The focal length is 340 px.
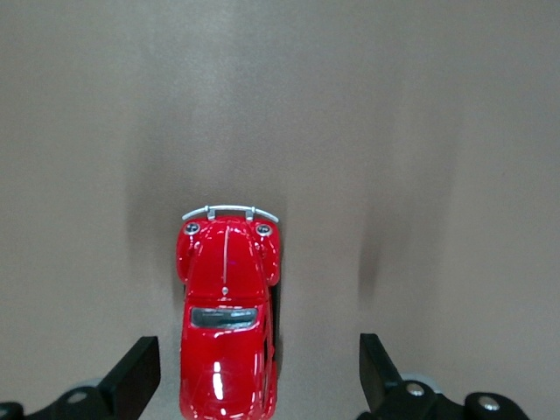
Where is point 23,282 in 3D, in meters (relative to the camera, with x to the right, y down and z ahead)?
(-0.125, 0.033, 0.162)

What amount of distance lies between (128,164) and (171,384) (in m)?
0.112

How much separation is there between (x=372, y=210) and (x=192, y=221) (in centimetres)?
8.4

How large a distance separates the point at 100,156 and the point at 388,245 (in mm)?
144

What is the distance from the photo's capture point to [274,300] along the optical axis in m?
0.169

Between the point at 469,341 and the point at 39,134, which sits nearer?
the point at 39,134

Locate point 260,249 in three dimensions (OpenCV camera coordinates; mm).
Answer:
(-9, 15, 142)

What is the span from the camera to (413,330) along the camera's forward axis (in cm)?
17.4

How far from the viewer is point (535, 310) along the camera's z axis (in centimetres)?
17.6

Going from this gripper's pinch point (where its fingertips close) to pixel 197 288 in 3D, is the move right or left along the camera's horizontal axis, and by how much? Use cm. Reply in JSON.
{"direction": "left", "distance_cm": 2.4}

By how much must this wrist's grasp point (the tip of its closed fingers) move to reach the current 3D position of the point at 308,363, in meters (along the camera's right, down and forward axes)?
(0.024, 0.015, 0.010)

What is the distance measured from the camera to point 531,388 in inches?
7.15

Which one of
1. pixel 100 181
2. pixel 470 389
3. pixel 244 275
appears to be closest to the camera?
pixel 244 275

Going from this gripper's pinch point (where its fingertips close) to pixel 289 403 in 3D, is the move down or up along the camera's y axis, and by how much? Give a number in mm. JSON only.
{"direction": "down", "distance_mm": 38}

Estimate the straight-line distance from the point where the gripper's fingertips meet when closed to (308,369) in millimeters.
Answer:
32

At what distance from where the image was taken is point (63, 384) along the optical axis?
0.170 metres

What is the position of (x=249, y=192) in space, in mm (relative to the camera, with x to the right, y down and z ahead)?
(-16, -10, 161)

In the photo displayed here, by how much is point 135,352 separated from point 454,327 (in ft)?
0.504

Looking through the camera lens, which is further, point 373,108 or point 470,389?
point 470,389

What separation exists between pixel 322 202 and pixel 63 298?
0.135 meters

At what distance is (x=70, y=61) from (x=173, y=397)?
16.9cm

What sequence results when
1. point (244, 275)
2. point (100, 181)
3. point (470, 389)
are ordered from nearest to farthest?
point (244, 275) → point (100, 181) → point (470, 389)

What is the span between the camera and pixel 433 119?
0.525 feet

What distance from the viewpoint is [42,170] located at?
0.510 feet

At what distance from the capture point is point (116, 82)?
152 mm

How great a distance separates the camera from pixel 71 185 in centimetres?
15.7
